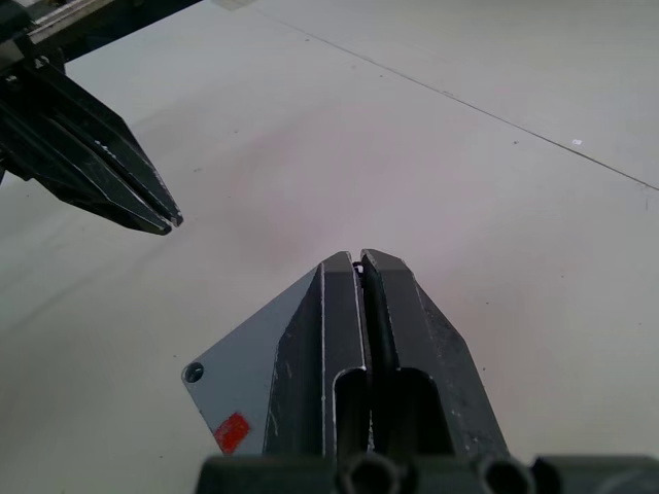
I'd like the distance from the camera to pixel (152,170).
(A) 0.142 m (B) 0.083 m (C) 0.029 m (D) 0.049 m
A
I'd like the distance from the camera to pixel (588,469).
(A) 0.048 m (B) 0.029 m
A
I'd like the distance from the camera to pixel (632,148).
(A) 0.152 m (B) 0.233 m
B
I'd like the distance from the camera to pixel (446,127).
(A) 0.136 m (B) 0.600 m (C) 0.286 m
C
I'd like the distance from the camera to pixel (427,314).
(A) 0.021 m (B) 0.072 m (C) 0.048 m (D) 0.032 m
B
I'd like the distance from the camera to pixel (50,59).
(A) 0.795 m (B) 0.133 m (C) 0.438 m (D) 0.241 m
B
